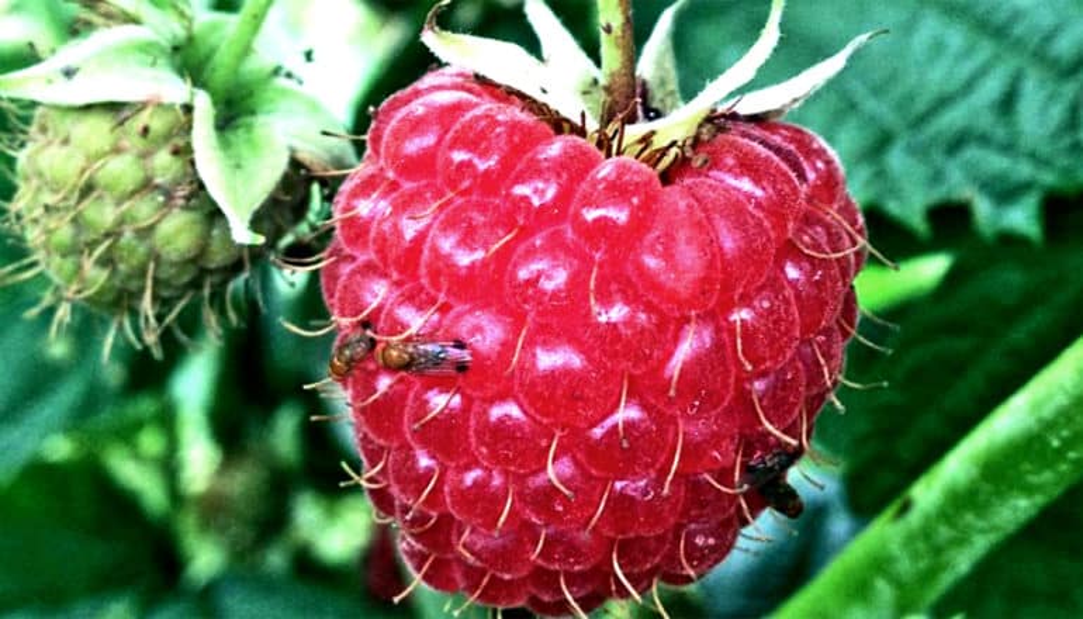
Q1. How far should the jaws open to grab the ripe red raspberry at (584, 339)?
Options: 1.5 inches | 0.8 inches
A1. 0.8 inches

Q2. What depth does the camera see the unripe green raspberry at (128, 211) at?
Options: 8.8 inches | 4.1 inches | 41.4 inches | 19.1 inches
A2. 4.1 inches

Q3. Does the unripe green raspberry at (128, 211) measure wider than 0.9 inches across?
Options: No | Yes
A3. No

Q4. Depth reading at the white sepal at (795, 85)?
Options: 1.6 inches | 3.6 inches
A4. 3.6 inches

